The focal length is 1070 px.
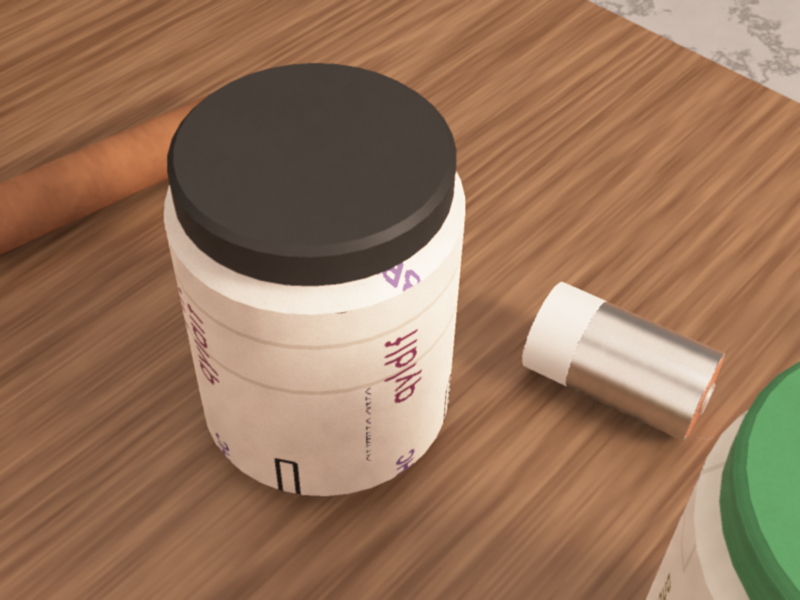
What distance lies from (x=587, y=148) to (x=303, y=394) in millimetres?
220

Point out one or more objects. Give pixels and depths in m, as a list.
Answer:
- battery (622, 360): 0.354 m

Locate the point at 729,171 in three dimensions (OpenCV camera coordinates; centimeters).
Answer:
(14.2, -5.6, 46.1)

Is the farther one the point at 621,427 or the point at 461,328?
the point at 461,328

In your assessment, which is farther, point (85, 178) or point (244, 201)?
point (85, 178)

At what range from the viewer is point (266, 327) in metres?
0.283

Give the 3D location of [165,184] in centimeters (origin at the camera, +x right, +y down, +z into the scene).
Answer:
(-9.9, -4.9, 44.9)

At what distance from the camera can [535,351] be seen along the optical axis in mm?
367

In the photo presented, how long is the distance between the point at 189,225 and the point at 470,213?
7.22 inches

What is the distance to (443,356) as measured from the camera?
0.329m

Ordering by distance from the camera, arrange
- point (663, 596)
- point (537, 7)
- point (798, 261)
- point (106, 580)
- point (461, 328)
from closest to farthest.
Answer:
point (663, 596) → point (106, 580) → point (461, 328) → point (798, 261) → point (537, 7)

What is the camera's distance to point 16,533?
34.1 centimetres

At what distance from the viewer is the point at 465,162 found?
0.461 meters

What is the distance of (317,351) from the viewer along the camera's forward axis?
288mm

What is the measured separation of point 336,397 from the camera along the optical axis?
1.001ft

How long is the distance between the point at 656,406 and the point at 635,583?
0.058m

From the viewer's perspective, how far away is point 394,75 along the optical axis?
19.71 inches

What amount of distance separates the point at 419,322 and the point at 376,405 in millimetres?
32
